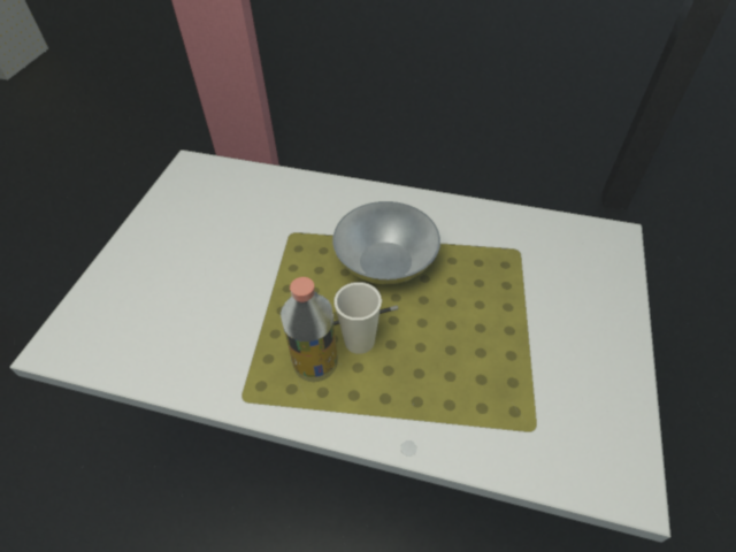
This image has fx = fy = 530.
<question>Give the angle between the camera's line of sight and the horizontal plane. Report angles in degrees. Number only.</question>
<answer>50</answer>
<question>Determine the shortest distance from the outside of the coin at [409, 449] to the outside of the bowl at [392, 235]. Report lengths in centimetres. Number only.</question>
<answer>24.7</answer>
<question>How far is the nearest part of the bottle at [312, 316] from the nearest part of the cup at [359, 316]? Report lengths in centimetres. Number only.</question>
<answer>1.0</answer>
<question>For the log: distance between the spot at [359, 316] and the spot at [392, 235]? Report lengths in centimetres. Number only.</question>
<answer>20.6</answer>
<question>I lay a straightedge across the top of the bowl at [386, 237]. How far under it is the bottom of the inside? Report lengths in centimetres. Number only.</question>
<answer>6.0</answer>
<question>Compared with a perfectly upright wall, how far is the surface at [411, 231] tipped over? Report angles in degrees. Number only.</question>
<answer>39</answer>
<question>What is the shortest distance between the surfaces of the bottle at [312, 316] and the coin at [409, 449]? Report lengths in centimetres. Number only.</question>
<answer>14.8</answer>
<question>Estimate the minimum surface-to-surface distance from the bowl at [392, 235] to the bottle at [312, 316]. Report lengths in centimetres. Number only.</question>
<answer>10.7</answer>
